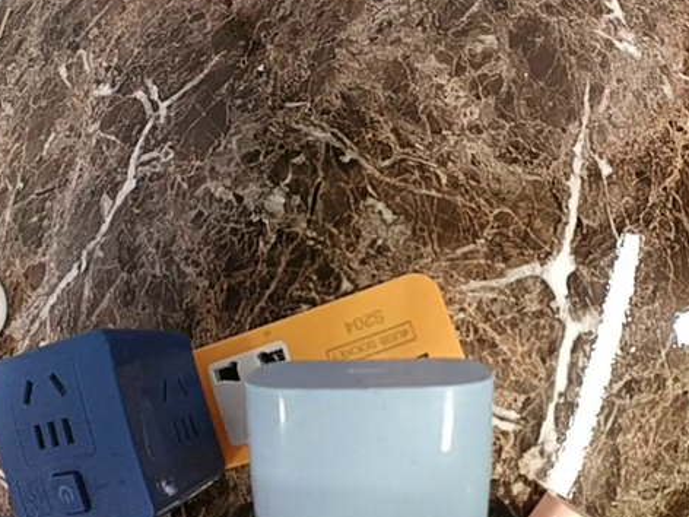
How much distance separates the camera from point [208, 435]? No need to be exact.

approx. 174 mm

How much distance separates the camera from point [676, 488]? No need to be exact.

approx. 177 mm

How much distance separates the camera from point [302, 196]? No need to be exact.

approx. 232 mm

